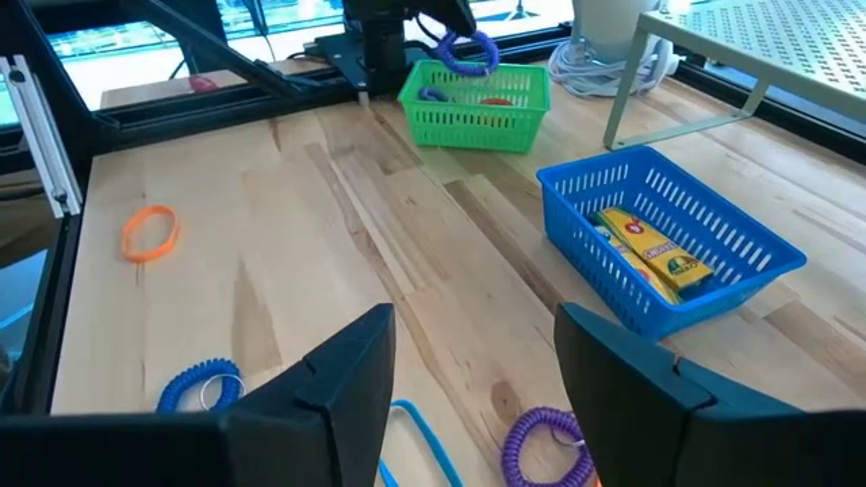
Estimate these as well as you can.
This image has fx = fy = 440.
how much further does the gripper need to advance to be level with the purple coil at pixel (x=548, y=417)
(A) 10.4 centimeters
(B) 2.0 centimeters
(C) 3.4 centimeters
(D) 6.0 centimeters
(A)
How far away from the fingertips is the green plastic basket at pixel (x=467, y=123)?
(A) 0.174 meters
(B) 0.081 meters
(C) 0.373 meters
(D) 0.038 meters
(C)
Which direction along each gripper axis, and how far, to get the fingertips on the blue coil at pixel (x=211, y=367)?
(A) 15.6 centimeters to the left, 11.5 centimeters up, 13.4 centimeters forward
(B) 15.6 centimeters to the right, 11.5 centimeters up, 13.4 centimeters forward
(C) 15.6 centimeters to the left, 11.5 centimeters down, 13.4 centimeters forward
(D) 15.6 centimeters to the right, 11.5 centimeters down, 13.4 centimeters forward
(C)
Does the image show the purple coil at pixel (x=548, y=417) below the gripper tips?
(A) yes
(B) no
(A)
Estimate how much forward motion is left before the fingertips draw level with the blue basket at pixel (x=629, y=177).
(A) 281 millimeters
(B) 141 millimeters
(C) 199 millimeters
(A)
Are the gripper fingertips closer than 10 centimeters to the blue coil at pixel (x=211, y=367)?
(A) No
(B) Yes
(A)
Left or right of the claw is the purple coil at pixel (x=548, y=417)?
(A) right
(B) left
(A)
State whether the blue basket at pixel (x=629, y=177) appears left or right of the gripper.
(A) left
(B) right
(B)
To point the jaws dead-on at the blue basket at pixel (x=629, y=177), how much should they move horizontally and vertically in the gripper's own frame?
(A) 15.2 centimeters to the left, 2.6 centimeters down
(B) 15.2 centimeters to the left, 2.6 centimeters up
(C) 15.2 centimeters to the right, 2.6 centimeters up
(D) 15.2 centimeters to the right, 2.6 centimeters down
(D)
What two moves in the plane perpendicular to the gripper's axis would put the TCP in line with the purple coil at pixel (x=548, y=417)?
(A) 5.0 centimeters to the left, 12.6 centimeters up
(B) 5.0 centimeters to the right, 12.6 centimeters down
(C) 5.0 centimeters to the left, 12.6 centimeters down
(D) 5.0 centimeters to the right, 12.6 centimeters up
(B)
